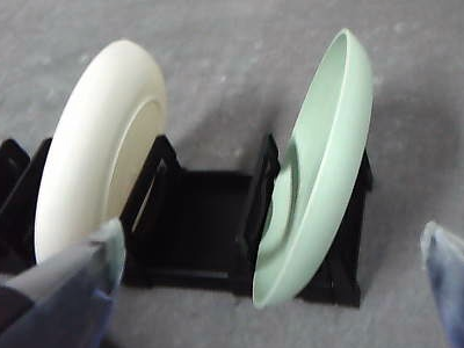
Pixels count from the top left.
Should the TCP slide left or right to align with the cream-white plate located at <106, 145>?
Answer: left
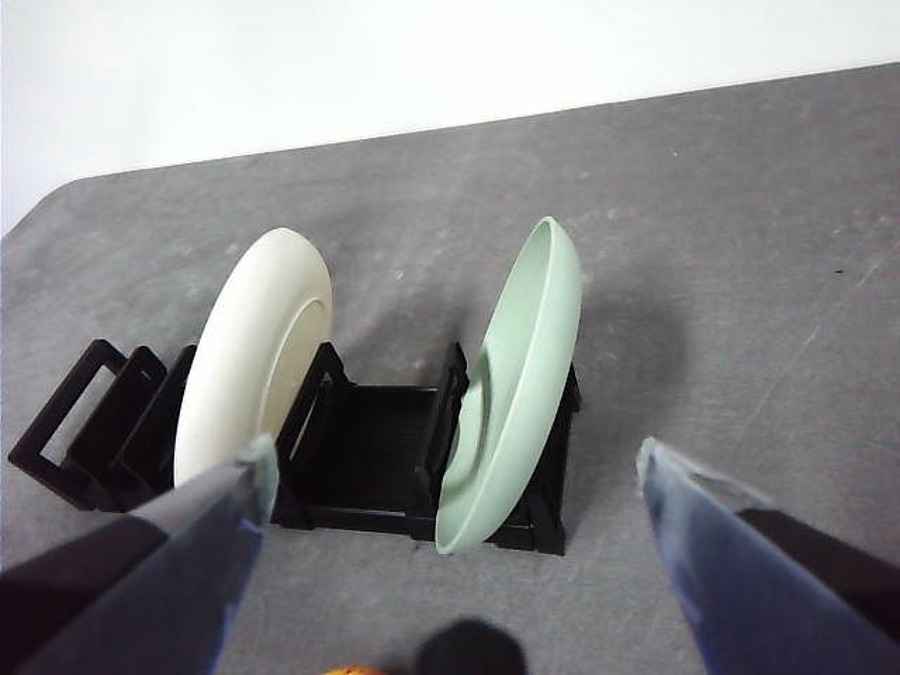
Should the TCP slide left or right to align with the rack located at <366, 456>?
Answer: left
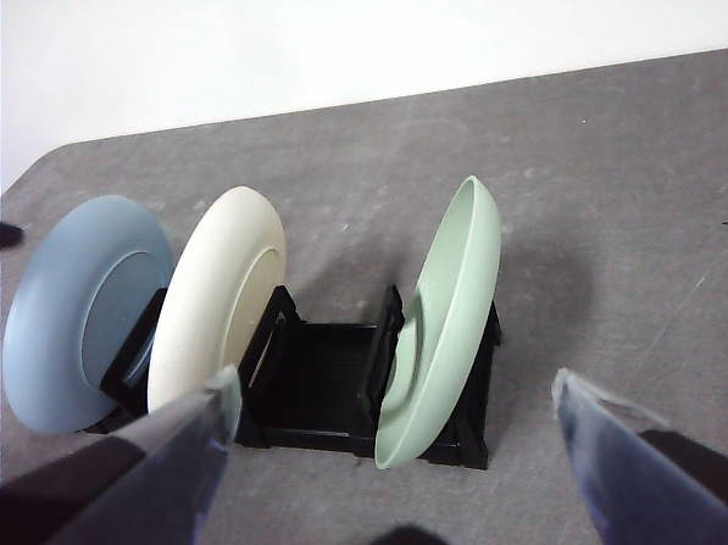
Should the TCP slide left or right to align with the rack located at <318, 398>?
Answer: left
